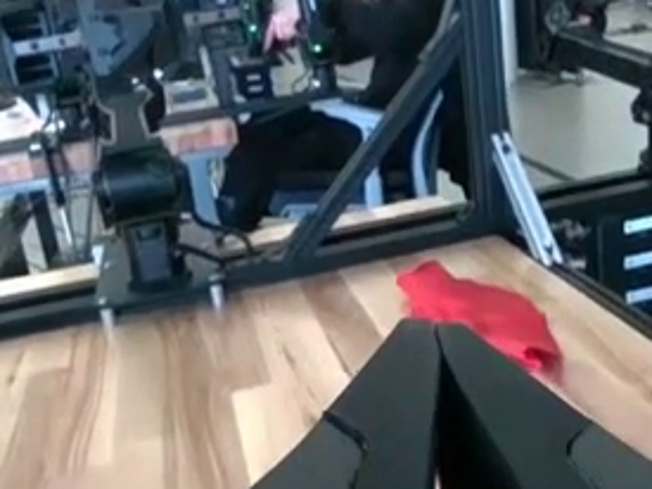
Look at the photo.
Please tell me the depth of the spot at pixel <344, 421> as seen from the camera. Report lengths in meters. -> 0.076 meters
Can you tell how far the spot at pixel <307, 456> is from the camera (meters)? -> 0.069 meters
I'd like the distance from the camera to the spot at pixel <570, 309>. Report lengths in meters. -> 0.640 meters
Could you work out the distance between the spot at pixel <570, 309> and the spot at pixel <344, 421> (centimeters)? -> 60.1 centimeters
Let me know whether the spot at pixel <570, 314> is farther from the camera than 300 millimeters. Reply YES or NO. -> YES
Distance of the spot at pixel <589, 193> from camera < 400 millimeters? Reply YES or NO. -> NO
